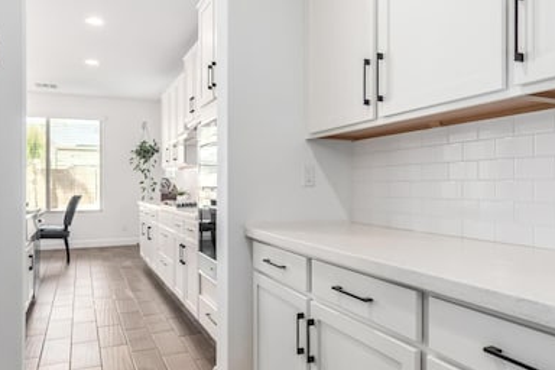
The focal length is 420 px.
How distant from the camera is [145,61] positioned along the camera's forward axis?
548cm

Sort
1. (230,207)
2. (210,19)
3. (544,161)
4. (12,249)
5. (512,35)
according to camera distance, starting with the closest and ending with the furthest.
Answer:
(512,35) < (544,161) < (12,249) < (230,207) < (210,19)

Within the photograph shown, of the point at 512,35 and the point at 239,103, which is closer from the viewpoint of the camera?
the point at 512,35

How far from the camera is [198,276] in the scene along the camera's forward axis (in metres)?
3.10

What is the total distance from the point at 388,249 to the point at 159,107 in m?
7.31

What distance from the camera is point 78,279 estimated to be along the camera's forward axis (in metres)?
4.96

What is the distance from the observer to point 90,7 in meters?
3.84

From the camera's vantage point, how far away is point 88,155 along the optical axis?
7.57 metres

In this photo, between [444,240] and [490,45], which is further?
[444,240]

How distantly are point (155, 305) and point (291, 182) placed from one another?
2338 millimetres

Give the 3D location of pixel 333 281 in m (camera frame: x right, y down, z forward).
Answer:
(0.19, 0.33, 1.47)

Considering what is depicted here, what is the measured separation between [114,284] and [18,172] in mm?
3298

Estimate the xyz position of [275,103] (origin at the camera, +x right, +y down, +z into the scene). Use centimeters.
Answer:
(-1, -43, 221)

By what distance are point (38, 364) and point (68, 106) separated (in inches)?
231

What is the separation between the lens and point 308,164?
229 centimetres

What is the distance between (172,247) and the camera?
12.9ft

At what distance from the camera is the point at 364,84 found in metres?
1.80

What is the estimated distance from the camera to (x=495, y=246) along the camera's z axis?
1.49 m

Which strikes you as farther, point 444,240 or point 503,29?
point 444,240

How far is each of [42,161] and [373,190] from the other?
678 centimetres

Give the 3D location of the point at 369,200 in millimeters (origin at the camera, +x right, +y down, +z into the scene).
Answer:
(486, 80, 2264)

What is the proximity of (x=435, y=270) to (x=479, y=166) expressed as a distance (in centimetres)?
78

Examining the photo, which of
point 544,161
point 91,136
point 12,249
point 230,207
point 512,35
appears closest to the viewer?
point 512,35
